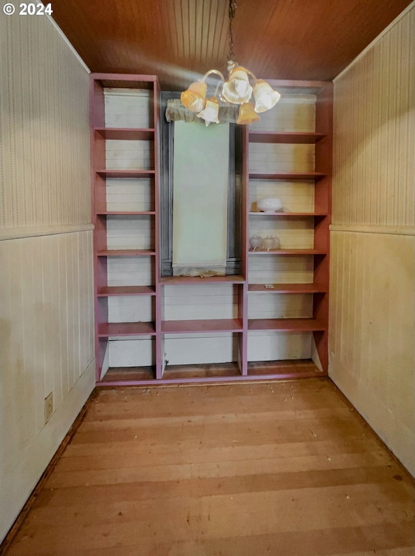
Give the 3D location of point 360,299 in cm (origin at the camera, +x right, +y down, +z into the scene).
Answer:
(106, 15, 213)

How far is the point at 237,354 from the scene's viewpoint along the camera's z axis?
9.38ft

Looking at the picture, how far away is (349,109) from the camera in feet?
7.37

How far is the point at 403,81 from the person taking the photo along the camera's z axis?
1689mm

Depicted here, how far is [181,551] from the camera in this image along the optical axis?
4.12 feet

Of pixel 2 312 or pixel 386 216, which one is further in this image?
pixel 386 216

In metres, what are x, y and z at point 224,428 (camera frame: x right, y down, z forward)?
(0.11, 0.98, 2.01)

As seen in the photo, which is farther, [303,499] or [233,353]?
[233,353]

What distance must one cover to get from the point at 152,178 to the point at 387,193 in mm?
1801

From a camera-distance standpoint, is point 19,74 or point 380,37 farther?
point 380,37

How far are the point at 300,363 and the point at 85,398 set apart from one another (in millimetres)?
1855

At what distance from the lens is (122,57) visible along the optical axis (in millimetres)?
2154

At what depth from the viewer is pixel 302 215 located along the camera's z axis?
8.51 feet

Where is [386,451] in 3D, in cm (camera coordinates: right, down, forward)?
(105, 102, 180)

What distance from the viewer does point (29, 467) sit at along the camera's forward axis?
149 cm

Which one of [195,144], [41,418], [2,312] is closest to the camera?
[2,312]

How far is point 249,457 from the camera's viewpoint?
5.75ft

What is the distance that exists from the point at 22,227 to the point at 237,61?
1.84 meters

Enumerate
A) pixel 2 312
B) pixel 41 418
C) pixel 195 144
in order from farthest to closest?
pixel 195 144, pixel 41 418, pixel 2 312

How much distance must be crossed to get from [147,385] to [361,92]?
269 cm

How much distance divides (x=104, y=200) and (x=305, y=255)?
187cm

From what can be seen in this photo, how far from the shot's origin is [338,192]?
2453mm

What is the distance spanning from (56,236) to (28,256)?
0.33 meters
